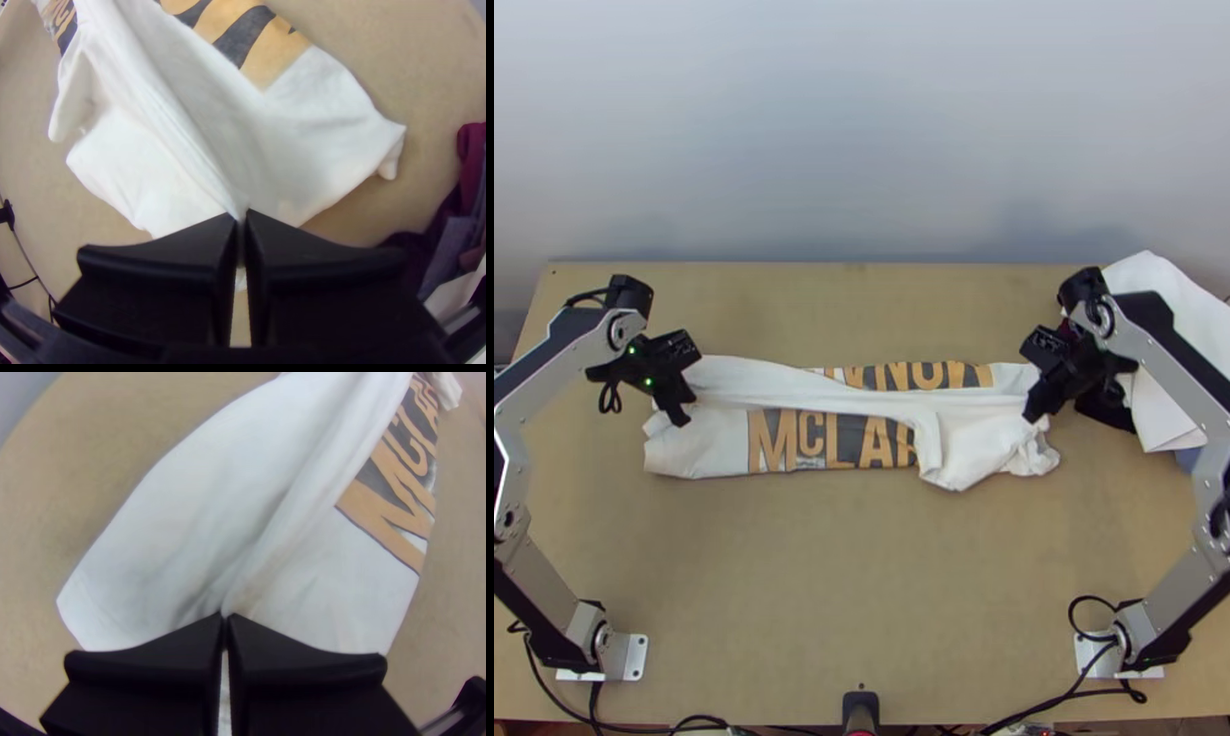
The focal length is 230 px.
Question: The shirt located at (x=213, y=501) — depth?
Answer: 140 mm.

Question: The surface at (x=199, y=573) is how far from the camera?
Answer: 136 mm.

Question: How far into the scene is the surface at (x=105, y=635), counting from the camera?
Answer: 128 mm.

